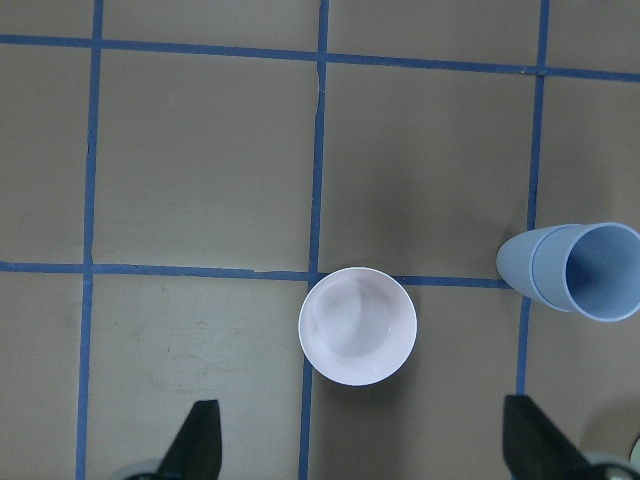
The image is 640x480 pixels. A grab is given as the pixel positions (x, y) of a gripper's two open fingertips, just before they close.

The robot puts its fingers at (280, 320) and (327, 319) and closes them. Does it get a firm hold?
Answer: Yes

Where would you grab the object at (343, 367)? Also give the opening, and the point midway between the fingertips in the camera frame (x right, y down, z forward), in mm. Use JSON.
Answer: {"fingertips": [[369, 325], [430, 317]], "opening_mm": 68, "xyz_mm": [82, 90, 504]}

